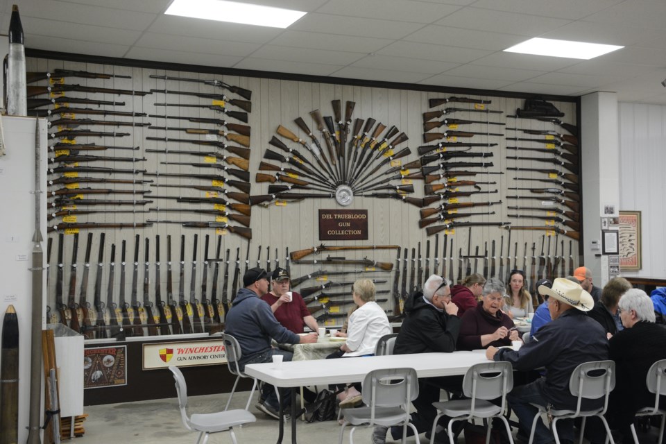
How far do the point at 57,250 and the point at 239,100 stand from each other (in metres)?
2.70

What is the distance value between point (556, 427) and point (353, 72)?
5.23 metres

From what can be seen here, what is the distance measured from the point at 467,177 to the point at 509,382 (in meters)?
5.39

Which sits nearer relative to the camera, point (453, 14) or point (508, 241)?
point (453, 14)

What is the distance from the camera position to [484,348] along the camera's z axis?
5.92 m

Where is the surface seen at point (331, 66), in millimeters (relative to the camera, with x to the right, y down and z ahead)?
(-21, -1872, 8641)

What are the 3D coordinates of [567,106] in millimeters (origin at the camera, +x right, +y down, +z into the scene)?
(3482, -1718, 10688)

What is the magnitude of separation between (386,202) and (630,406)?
15.9ft

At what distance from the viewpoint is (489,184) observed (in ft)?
33.3

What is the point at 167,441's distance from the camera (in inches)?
235

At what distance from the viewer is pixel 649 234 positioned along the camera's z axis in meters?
11.2

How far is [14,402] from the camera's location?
17.6ft

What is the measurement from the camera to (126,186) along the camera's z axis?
8055 millimetres

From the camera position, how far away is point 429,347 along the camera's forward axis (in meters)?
5.63

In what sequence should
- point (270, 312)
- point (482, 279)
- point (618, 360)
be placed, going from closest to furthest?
point (618, 360)
point (270, 312)
point (482, 279)

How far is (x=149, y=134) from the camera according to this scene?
322 inches

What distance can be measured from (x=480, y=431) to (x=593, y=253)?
18.8ft

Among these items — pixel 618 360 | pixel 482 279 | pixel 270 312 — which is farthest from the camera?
pixel 482 279

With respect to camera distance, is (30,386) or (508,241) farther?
(508,241)

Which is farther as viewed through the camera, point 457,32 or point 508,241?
point 508,241

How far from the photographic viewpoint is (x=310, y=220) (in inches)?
354

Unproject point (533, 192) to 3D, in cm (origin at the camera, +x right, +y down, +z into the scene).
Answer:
(289, -43, 1039)

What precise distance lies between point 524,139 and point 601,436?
5.88m
